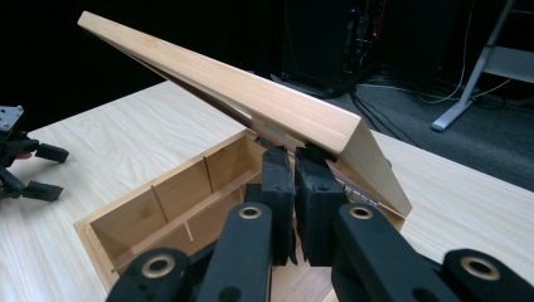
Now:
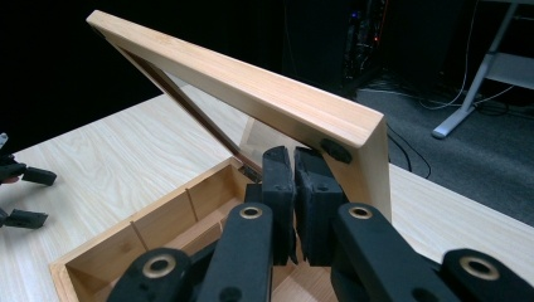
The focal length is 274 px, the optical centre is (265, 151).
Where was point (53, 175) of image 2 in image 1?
[65, 152]
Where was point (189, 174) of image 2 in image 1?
[200, 150]
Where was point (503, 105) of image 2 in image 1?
[500, 98]
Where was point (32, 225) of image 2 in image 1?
[48, 198]
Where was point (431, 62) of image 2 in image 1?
[429, 56]
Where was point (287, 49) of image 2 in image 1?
[287, 44]
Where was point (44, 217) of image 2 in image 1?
[60, 189]
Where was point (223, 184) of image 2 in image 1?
[237, 157]
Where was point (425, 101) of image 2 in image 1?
[423, 95]
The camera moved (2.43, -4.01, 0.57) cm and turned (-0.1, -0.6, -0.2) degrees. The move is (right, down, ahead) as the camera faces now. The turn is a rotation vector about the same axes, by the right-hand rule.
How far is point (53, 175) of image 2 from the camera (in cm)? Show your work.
Match in image 1: (65, 152)
Lens distortion: small
With the camera's turn undone = (65, 152) rotated by (0.1, 0.6, 0.2) degrees = (69, 151)
Parallax in y = 151 - 175 = -24 px
Pixels from centre = 151 - 151 = 0 px
Depth = (focal length × move down - pixels from centre × move ahead) / parallax = (274 × (-4.01) - 0 × 0.57) / (-24) = (-1098.74 - 0) / (-24) = -1098.74 / (-24) = 45.8 cm
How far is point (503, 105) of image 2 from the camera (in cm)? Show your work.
Match in image 1: (500, 98)
Lens distortion: small
With the camera's turn undone = (500, 98) rotated by (0.1, 0.6, 0.2) degrees = (505, 98)
Parallax in y = 98 - 105 = -7 px, too small to triangulate
Estimated depth ≈ 180.7 cm
